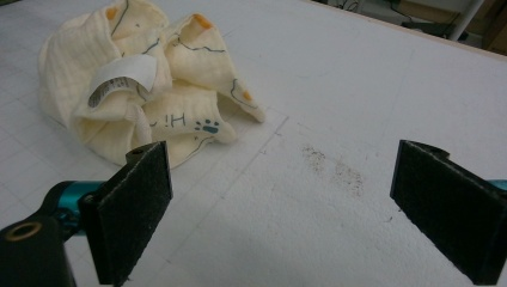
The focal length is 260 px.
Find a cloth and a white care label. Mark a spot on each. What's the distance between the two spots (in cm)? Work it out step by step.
Cloth: pixel (136, 116), depth ≈ 16.2 cm
White care label: pixel (129, 72), depth ≈ 15.3 cm
Gap across the image ≈ 2.5 cm
Depth gap = 16.2 − 15.3 = 0.9 cm
Straight-line distance = √(gap across the image² + depth gap²) = √(2.5² + 0.9²) = 2.7 cm
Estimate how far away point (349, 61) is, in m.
0.295
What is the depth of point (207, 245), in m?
0.146
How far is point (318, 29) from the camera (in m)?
0.347
